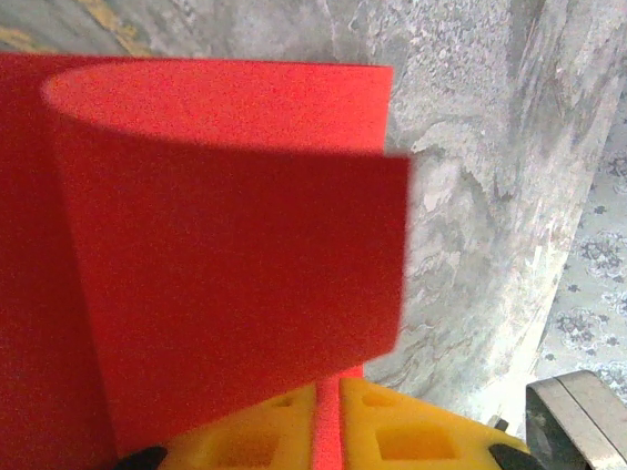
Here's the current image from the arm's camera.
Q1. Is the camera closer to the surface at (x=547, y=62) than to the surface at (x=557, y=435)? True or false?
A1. False.

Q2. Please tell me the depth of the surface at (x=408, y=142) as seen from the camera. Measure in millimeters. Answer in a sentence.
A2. Its depth is about 106 millimeters.

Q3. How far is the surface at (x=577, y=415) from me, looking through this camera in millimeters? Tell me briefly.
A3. About 133 millimeters from the camera.

